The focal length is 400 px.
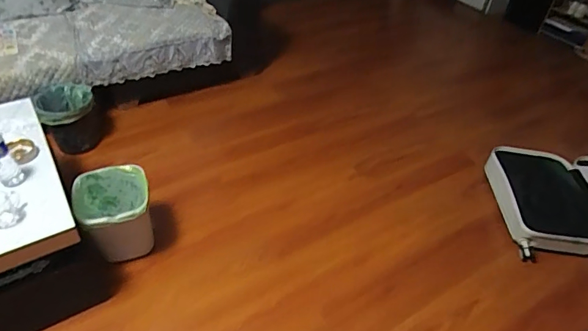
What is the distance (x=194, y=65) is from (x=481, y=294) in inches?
67.74

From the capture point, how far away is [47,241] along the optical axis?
43.35 inches

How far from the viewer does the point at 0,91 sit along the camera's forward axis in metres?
1.687

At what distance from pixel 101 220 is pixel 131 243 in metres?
0.203

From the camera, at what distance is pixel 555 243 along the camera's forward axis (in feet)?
5.310

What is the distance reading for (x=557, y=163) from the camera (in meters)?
1.895

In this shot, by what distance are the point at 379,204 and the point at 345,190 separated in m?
0.165

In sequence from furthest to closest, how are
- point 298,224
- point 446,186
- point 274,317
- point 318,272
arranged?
point 446,186, point 298,224, point 318,272, point 274,317

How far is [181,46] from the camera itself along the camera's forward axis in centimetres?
202.9

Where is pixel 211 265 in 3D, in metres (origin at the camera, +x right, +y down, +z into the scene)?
(-0.310, 0.379, 1.521)

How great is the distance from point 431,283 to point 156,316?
1004mm

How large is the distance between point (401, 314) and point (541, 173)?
40.21 inches

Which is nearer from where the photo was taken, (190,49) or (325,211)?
(325,211)

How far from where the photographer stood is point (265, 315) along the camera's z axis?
4.635 feet

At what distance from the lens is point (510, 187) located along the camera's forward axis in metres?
1.858

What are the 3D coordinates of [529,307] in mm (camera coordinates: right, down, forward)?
(891, 539, 1530)

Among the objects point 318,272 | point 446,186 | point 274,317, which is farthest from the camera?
point 446,186

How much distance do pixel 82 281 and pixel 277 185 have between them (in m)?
0.866

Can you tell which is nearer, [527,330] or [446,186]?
[527,330]

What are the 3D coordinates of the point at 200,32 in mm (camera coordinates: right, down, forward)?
(-474, -675, 2040)

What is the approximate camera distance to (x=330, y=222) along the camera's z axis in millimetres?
1728

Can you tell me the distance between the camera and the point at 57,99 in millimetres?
1812

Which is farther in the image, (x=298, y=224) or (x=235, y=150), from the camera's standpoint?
(x=235, y=150)
